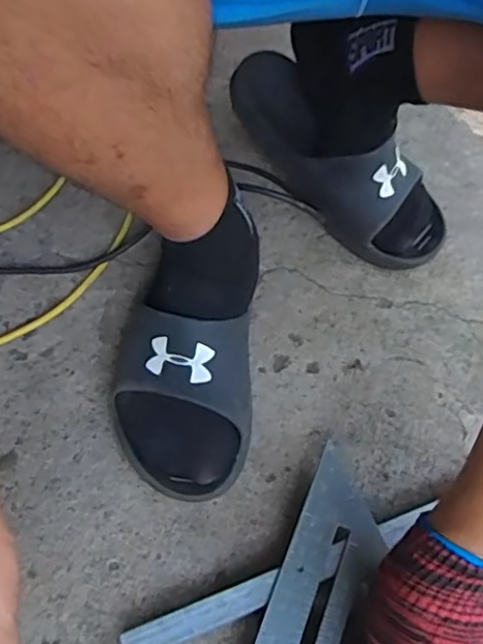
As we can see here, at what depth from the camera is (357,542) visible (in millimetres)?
445

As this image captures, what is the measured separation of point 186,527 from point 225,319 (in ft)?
0.547

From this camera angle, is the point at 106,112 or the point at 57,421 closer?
the point at 106,112

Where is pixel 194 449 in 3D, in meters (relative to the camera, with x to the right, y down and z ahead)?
(-0.037, 0.101, 0.473)

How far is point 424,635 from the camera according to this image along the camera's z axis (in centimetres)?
33.4

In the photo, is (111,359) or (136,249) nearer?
(111,359)

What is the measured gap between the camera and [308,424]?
51.9 centimetres

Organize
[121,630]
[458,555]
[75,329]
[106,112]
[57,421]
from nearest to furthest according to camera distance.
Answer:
[106,112] → [458,555] → [121,630] → [57,421] → [75,329]

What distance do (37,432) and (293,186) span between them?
1.190 ft

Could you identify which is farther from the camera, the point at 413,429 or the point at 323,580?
the point at 413,429

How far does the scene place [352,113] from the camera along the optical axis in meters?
0.579

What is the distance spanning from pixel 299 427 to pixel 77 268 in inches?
10.63

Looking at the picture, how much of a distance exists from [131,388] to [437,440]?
26.4 cm

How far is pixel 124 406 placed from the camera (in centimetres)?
48.9

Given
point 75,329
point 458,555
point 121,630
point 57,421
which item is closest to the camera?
point 458,555

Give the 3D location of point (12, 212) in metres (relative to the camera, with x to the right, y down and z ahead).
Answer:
(-0.241, -0.115, 0.642)

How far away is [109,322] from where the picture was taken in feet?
1.877

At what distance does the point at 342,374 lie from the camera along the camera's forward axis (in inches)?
21.66

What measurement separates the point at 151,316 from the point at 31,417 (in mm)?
140

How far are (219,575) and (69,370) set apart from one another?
0.728 feet

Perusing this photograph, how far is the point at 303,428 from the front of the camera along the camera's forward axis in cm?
51.8

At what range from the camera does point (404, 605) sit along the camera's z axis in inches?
13.56

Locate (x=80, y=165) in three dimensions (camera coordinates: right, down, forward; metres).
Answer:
(-0.080, -0.077, 0.303)
